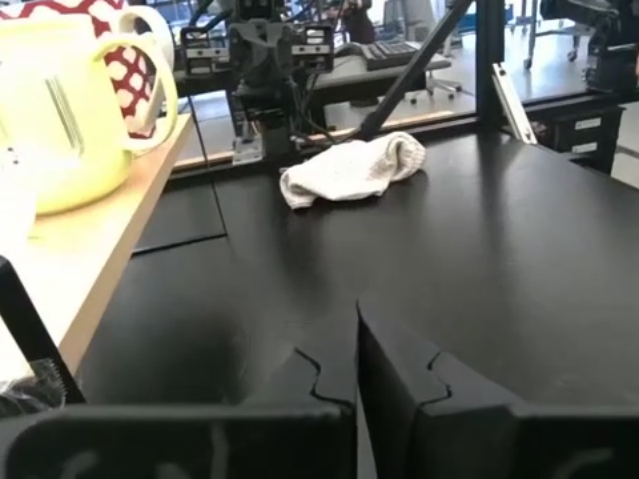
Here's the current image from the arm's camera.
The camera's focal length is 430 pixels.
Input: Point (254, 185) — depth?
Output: around 65.6 cm
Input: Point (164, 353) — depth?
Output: around 34.5 cm
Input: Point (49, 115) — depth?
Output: around 15.3 cm
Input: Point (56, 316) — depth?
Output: around 13.7 cm
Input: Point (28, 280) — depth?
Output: around 16.3 cm
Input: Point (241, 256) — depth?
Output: around 46.7 cm
